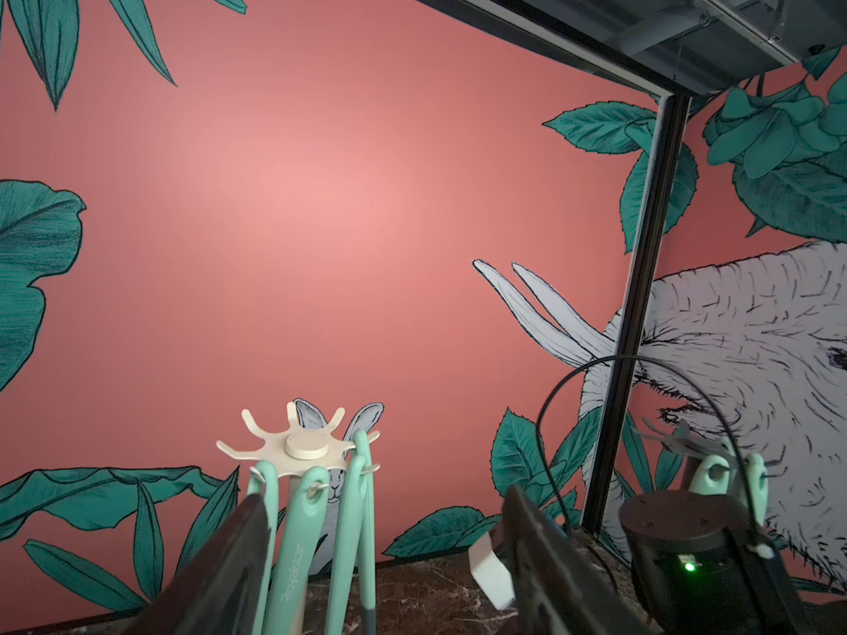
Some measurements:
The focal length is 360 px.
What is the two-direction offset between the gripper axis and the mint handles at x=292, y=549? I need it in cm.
Left 4.8 cm, then down 10.5 cm.
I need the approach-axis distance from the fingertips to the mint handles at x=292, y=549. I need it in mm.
Approximately 53 mm.
